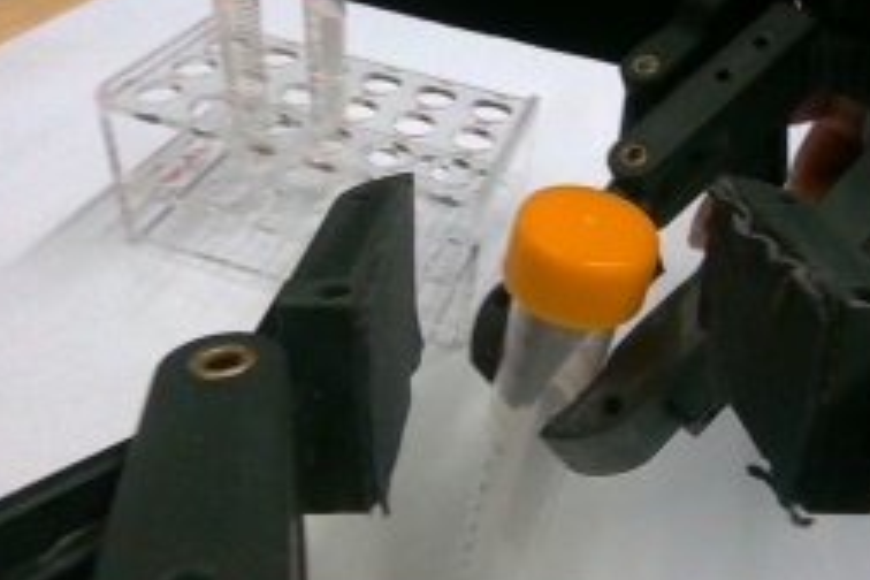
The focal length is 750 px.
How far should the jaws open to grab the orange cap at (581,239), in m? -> about 0.020 m
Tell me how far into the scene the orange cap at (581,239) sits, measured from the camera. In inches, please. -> about 4.1 in
